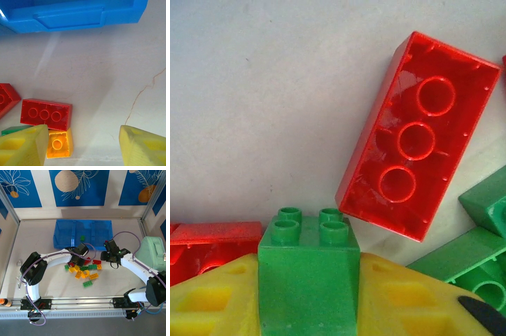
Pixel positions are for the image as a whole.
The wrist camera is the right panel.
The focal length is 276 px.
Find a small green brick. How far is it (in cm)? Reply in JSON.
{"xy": [308, 269], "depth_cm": 8.3}
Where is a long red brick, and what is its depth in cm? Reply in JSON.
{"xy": [416, 136], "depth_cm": 9.5}
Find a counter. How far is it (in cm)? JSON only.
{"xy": [234, 105], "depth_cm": 11.3}
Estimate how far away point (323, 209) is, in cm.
11.8
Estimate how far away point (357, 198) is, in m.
0.102
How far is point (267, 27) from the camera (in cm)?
10.9
